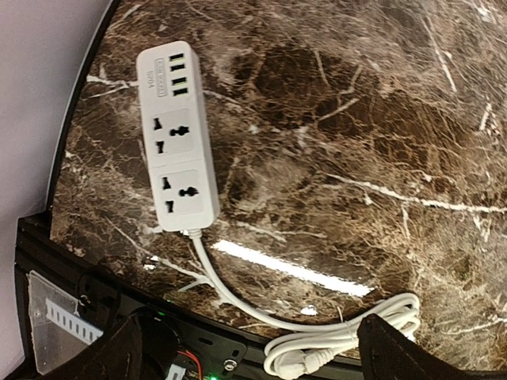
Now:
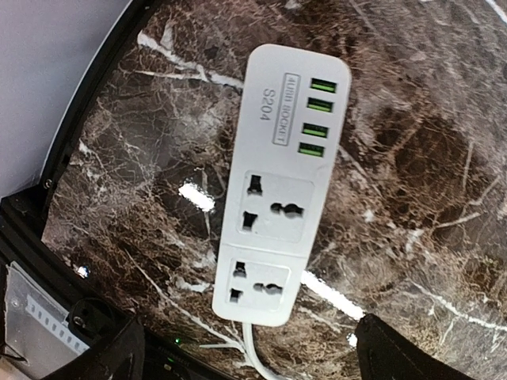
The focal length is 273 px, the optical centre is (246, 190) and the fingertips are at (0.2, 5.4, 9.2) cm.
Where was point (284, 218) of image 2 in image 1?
[179, 136]
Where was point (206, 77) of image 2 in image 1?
[127, 85]
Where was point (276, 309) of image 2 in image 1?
[202, 209]
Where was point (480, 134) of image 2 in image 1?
[321, 43]
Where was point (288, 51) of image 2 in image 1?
[155, 49]
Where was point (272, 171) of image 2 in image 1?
[163, 111]
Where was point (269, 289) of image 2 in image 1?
[189, 192]
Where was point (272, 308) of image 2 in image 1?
[199, 209]
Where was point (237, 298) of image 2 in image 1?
[171, 208]
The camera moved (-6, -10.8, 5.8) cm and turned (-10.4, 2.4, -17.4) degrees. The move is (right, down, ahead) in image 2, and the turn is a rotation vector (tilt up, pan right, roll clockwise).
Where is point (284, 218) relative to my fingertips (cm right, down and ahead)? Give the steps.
Match in image 1: (179, 136)
Lens distortion: small
Corrected for the turn = (179, 136) rotated by (10.4, -2.4, 17.4) degrees = (191, 61)
Disparity in y = 61 - 218 = -157 px
Pixels from centre = 61 - 190 = -129 px
Depth = (focal length * move down - pixels from centre * move ahead) / disparity = (273 * (-10.8) - (-129) * 5.8) / (-157) = (-2948.4 - (-748.2)) / (-157) = -2200.2 / (-157) = 14.0 cm
Right of the camera = (x - centre x) * depth / focal length = (284 - 246) * 14.0 / 273 = 1.9 cm
Down from the camera = (y - centre y) * depth / focal length = (218 - 190) * 14.0 / 273 = 1.4 cm
From the fingertips = (right, down, depth) - fingertips = (1.9, 1.4, 14.0) - (0.2, 5.4, 9.2) = (1.7, -4.0, 4.8) cm
Would the fingertips close on that exact spot? no
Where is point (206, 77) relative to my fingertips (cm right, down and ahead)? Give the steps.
Match in image 1: (127, 85)
Lens distortion: too large to triangulate
Depth by eye ≈ 14.7 cm
Right of the camera ≈ -2.3 cm
Down from the camera ≈ -6.6 cm
From the fingertips = (right, down, depth) - fingertips = (-2.3, -6.6, 14.7) - (0.2, 5.4, 9.2) = (-2.5, -12.0, 5.5) cm
Would the fingertips close on that exact spot? no
